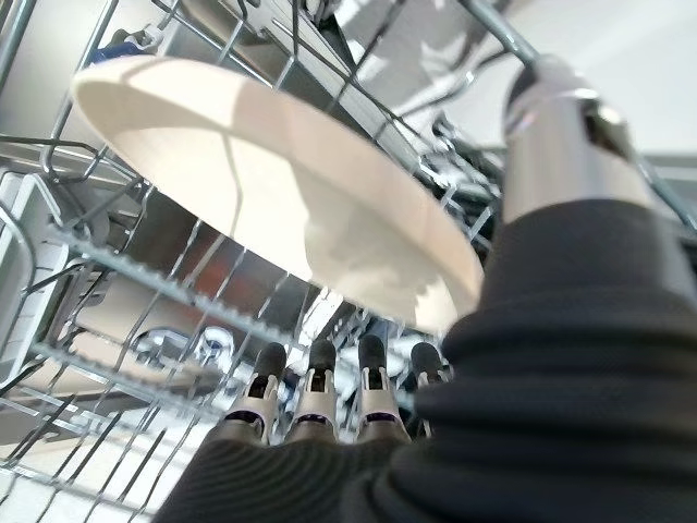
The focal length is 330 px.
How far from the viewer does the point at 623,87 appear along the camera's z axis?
0.21 metres

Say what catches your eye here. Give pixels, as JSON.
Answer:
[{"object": "cream plate", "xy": [273, 185]}]
